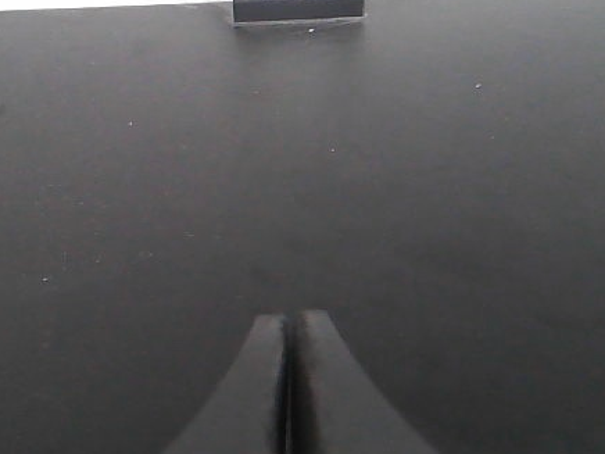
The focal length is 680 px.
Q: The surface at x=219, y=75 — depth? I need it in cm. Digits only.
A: 62.8
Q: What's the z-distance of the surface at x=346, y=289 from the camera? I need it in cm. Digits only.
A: 36.7
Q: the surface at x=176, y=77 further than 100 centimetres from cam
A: no
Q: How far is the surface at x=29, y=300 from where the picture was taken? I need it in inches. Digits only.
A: 14.3
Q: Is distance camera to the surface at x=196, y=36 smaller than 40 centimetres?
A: no
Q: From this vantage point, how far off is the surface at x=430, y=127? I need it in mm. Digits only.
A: 529
